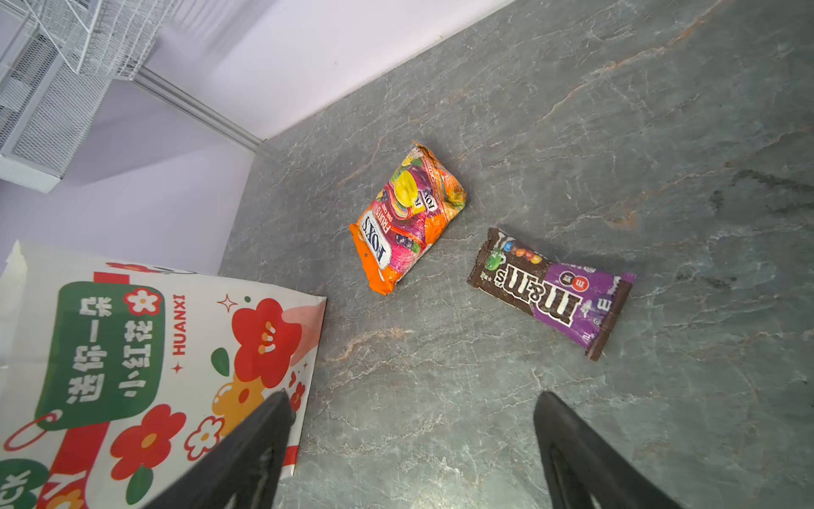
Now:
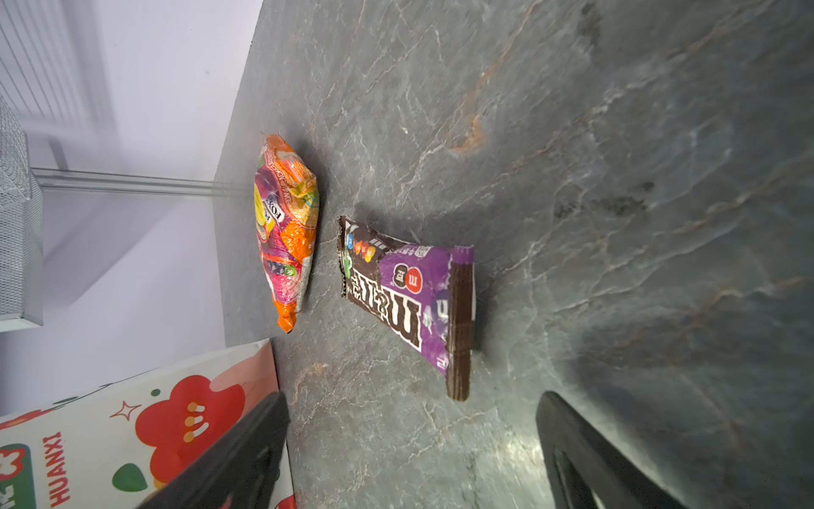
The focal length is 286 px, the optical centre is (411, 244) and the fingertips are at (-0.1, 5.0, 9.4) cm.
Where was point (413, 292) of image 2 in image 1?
[577, 290]
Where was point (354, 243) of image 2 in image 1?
[514, 248]
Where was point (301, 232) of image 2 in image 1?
[442, 224]
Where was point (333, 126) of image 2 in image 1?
[490, 166]
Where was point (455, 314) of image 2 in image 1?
[615, 309]
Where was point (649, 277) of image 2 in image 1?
[726, 319]
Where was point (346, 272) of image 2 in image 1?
[491, 265]
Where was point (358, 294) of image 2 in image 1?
[502, 282]
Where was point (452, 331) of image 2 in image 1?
[610, 317]
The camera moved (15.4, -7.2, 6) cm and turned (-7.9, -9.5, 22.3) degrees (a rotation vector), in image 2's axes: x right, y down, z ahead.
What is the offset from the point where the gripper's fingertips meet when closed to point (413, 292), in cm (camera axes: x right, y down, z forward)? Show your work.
Match in image 1: (577, 290)
Lens distortion: small
Corrected for the turn = (577, 290) rotated by (7.9, 9.5, -22.3) degrees = (645, 170)
Parallax in x = 645 − 413 = 232 px
Pixels from centre = 645 − 411 = 234 px
Depth = (focal length × move right − pixels from centre × move ahead) ÷ parallax = (286 × 15.4 − 234 × 6) ÷ 232 = (4404.4 − 1404) ÷ 232 = 3000.4 ÷ 232 = 12.9 cm
Right of the camera ≈ 0.1 cm
Down from the camera ≈ 2.0 cm
From the fingertips = (right, down, depth) − fingertips = (0.1, 2.0, 12.9) − (-0.1, 5.0, 9.4) = (0.2, -3.0, 3.5) cm
Is that point where the fingertips would close? no
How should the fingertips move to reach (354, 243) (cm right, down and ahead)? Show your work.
Match in image 1: (514, 248)
Lens distortion: small
Corrected for the turn = (514, 248) rotated by (7.9, 9.5, -22.3) degrees = (558, 155)
Parallax in x = 558 − 354 = 204 px
Pixels from centre = 558 − 411 = 147 px
Depth = (focal length × move right − pixels from centre × move ahead) ÷ parallax = (286 × 15.4 − 147 × 6) ÷ 204 = (4404.4 − 882) ÷ 204 = 3522.4 ÷ 204 = 17.3 cm
Right of the camera = (x − centre x) × depth ÷ focal length = (354 − 411) × 17.3 ÷ 286 = -3.4 cm
Down from the camera = (y − centre y) × depth ÷ focal length = (243 − 244) × 17.3 ÷ 286 = -0.1 cm
From the fingertips = (right, down, depth) − fingertips = (-3.4, -0.1, 17.3) − (-0.1, 5.0, 9.4) = (-3.3, -5.1, 7.9) cm
Is that point where the fingertips would close? no
